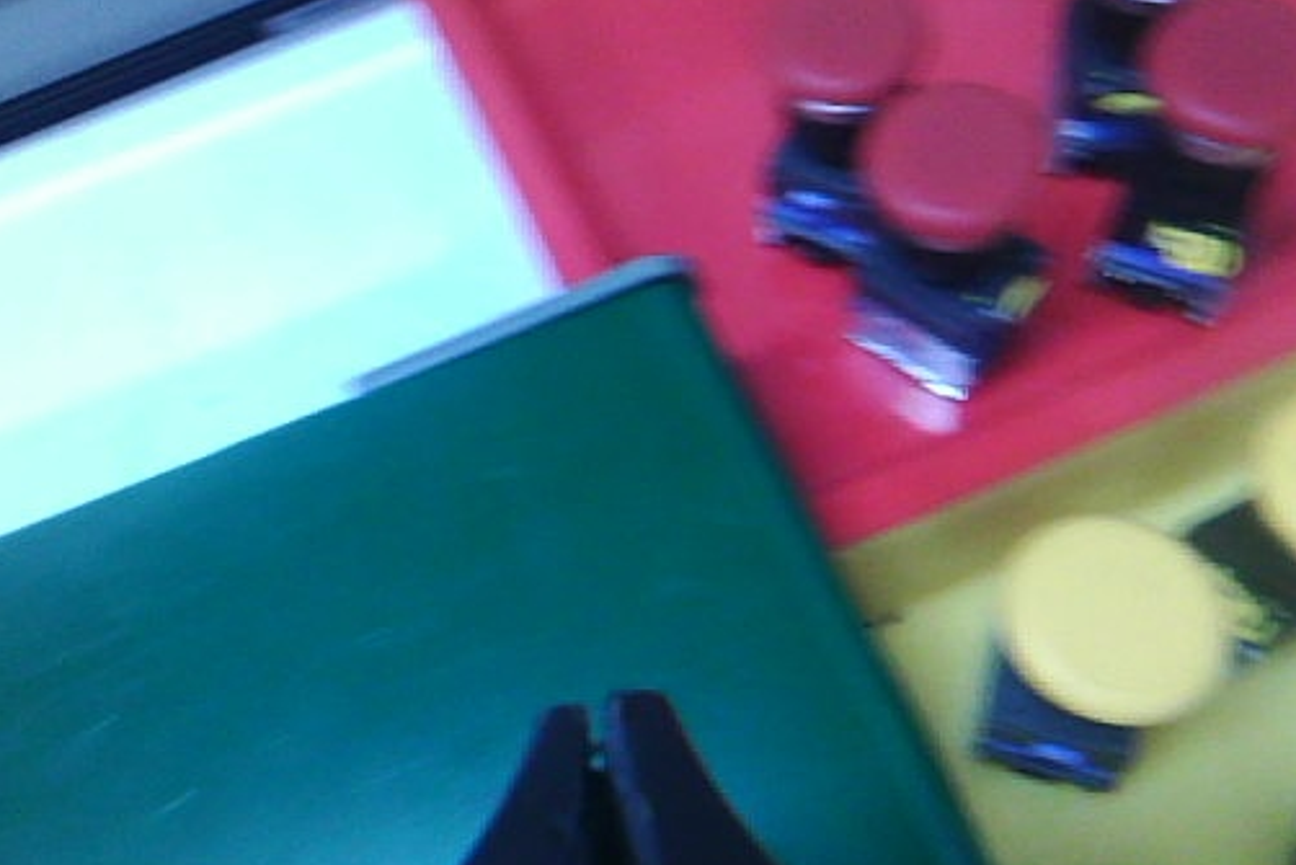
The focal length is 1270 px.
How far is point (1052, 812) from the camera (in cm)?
28.8
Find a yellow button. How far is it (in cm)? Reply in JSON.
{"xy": [1111, 610], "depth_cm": 22.8}
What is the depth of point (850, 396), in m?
0.33
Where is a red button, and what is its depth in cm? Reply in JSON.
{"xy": [956, 153], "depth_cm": 26.8}
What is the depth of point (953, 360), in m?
0.31
